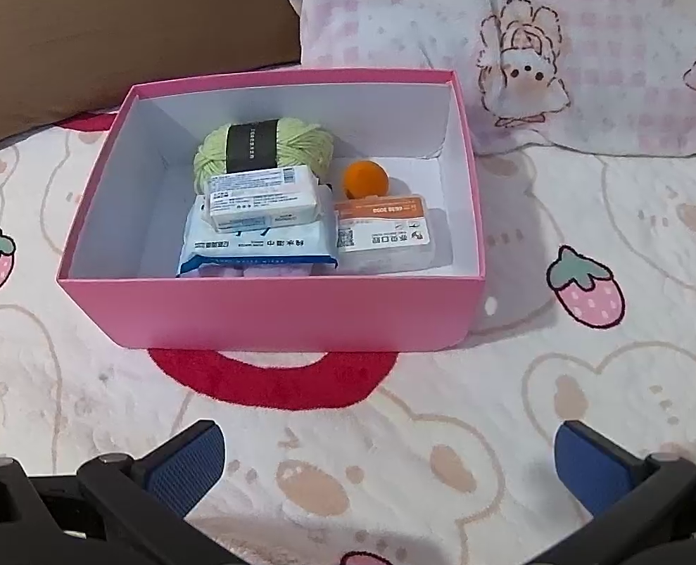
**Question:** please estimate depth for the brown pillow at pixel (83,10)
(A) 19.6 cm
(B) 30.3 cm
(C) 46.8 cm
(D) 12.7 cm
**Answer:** (C) 46.8 cm

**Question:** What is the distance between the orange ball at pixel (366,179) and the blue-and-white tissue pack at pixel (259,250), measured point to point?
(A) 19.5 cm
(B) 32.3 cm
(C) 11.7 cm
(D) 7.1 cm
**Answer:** (C) 11.7 cm

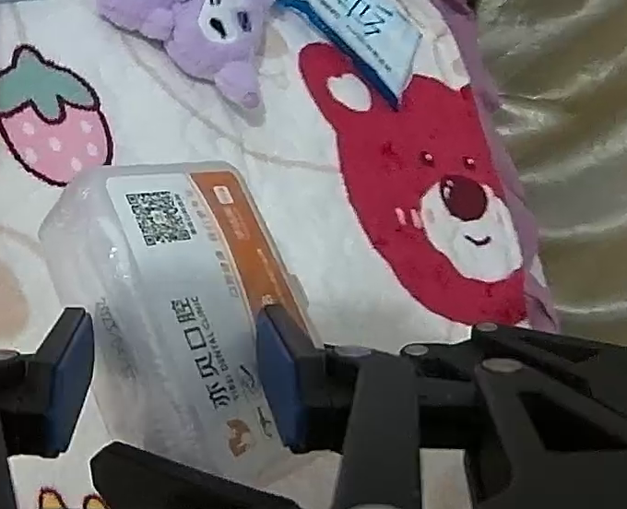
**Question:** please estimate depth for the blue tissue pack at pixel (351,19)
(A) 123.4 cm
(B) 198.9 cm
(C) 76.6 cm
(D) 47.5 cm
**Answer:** (D) 47.5 cm

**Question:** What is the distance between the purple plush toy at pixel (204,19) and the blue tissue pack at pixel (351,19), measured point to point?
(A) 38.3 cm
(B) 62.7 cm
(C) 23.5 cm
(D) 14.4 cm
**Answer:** (D) 14.4 cm

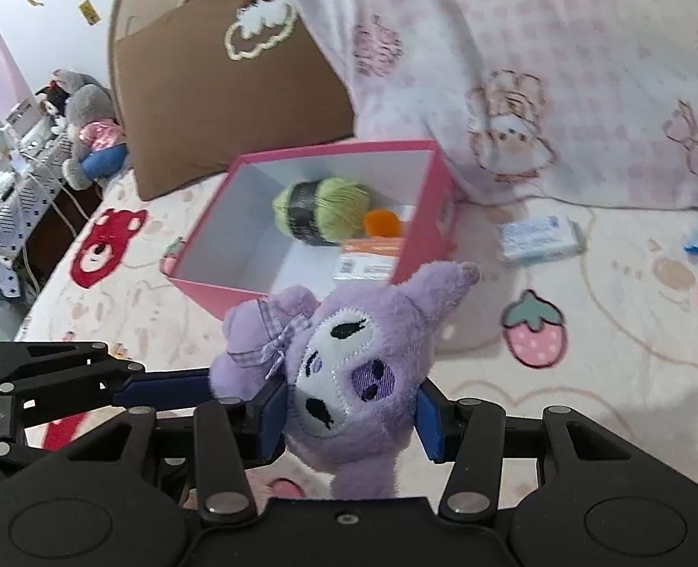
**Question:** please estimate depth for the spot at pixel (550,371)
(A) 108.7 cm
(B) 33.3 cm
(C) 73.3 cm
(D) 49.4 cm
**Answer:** (B) 33.3 cm

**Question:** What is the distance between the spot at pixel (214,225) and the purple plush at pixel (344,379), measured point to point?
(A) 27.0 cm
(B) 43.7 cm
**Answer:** (B) 43.7 cm

